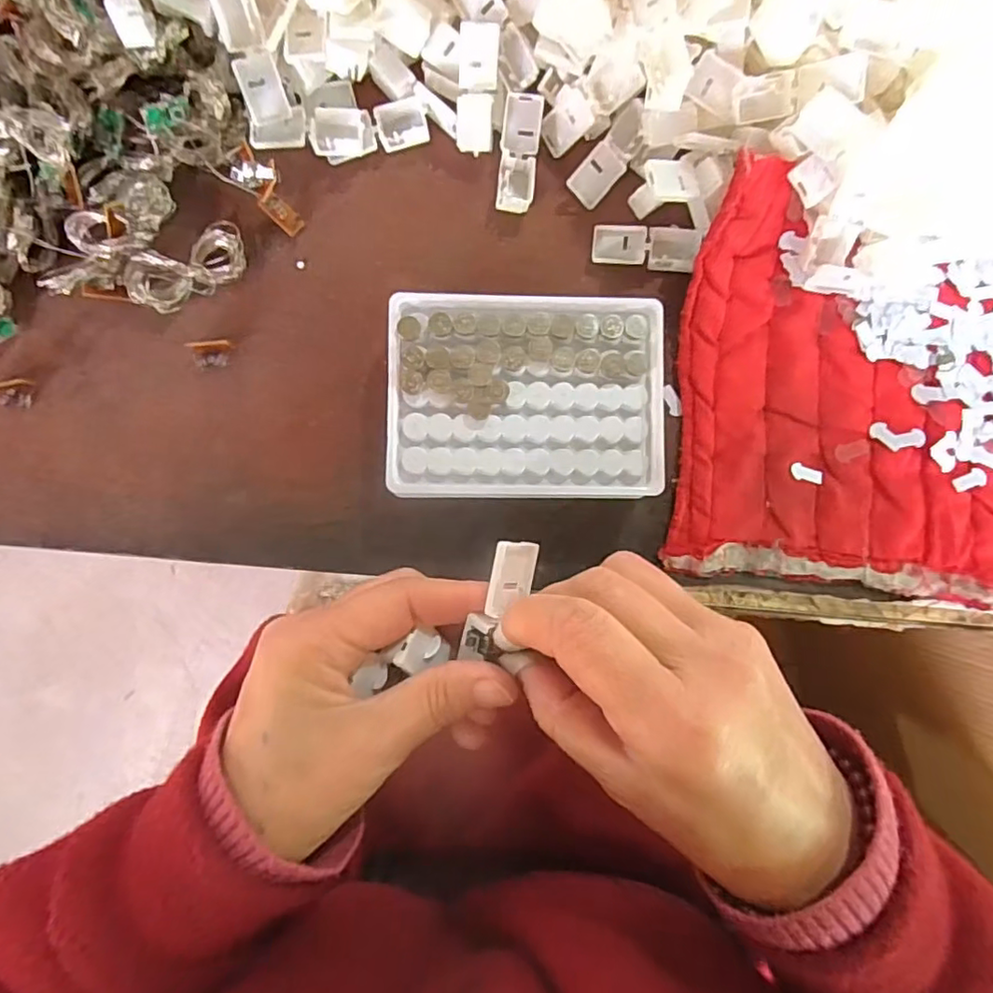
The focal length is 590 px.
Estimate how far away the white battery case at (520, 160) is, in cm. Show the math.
Edges: (526, 93), (512, 214)
Real size ≈ 6.4 cm
Size in pixels = √((526 - 512)² + (214 - 93)²) = 122 px
Distance from the camera = focal length · real size / size in pixels = 590 · 6.4 / 122 = 31.0 cm
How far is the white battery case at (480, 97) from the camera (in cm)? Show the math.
Edges: (481, 22), (474, 156)
Real size ≈ 6.9 cm
Size in pixels = √((481 - 474)² + (156 - 22)²) = 134 px
Distance from the camera = focal length · real size / size in pixels = 590 · 6.9 / 134 = 30.4 cm
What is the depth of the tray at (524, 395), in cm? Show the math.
Edges: (386, 395), (665, 395)
Real size ≈ 13.8 cm
Size in pixels = 665 - 386 = 279 px
Distance from the camera = focal length · real size / size in pixels = 590 · 13.8 / 279 = 29.2 cm
